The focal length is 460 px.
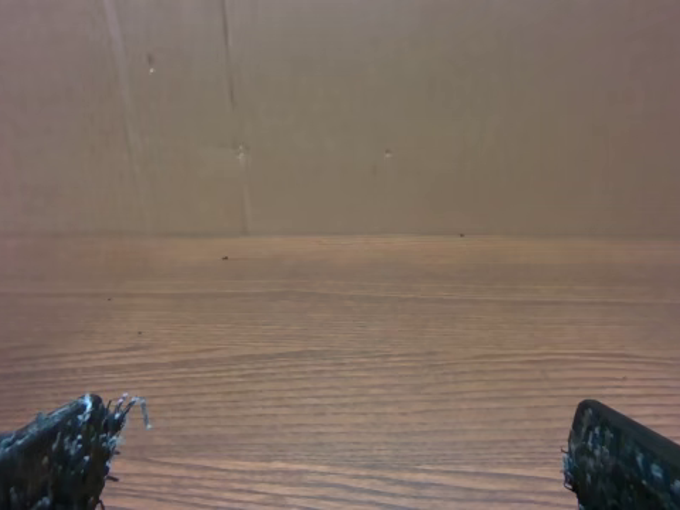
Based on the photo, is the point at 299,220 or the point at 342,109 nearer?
the point at 342,109

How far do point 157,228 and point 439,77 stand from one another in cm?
43.4

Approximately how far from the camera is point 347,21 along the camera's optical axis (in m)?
0.532

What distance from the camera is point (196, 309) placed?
47.9 cm

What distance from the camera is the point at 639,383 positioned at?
0.357 meters

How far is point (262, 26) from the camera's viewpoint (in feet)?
1.772

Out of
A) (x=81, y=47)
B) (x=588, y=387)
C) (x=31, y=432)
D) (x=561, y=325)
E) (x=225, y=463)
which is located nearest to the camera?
(x=31, y=432)

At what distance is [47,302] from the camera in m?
0.501

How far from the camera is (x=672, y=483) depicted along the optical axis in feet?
0.219

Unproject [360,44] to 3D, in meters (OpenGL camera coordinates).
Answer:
(0.024, 0.249, -0.541)

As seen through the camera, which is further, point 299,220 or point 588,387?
point 299,220

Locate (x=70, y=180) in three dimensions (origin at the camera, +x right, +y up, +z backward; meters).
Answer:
(-0.374, 0.103, -0.640)

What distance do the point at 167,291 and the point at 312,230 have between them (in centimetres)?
21.4

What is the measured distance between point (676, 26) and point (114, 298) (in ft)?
2.290

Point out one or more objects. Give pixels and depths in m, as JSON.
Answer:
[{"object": "plain brown wall", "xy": [353, 114], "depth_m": 0.575}]

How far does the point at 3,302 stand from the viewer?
1.655ft

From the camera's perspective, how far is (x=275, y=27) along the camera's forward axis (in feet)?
1.771

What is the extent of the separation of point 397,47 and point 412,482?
1.517 feet
